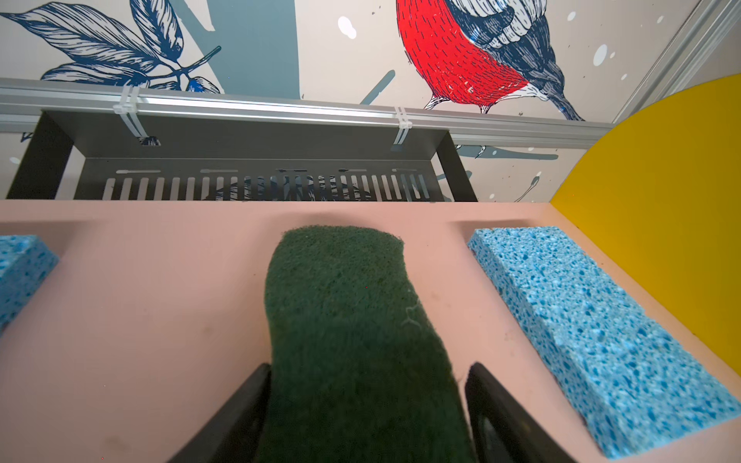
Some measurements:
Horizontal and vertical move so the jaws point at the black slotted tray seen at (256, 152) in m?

Jog 0.131 m left and 0.023 m up.

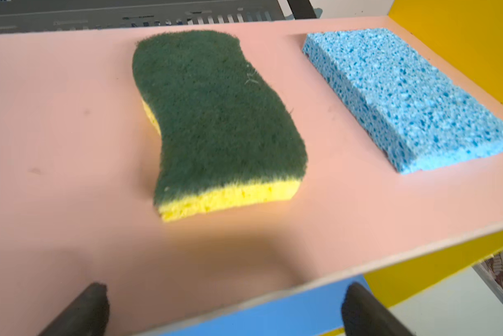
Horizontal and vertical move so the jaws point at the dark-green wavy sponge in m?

Jog 0.004 m left and 0.039 m up.

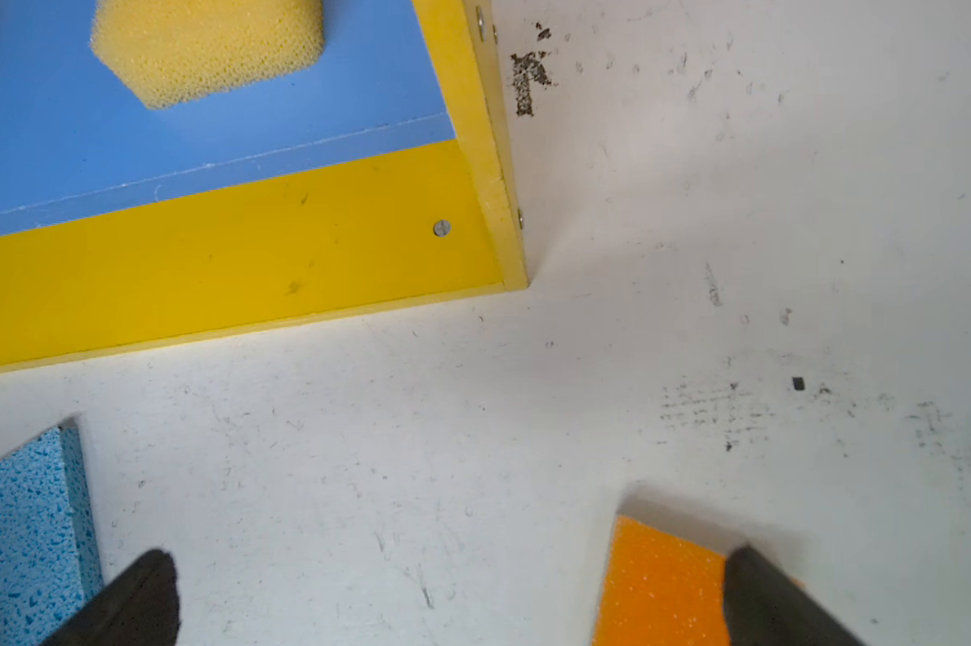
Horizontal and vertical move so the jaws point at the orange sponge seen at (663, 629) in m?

Jog 0.080 m right and 0.122 m down.

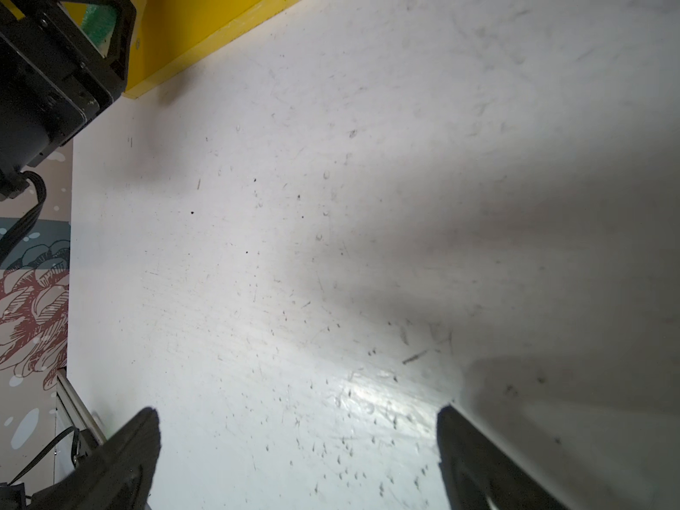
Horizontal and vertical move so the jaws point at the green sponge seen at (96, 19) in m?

Jog 0.135 m left and 0.133 m up.

